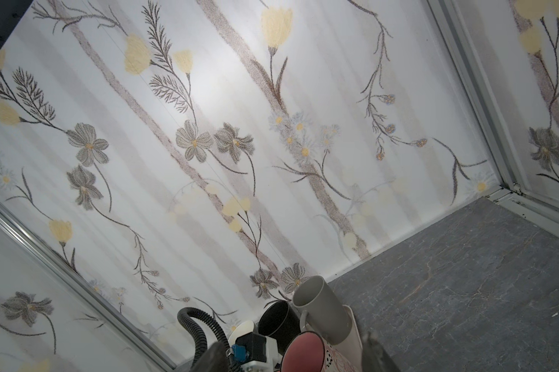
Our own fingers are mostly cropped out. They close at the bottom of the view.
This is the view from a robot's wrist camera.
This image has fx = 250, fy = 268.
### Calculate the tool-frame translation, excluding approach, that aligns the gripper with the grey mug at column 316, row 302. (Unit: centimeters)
right by 5.1, then down by 27.2

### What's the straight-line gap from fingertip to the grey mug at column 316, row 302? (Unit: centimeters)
41.2

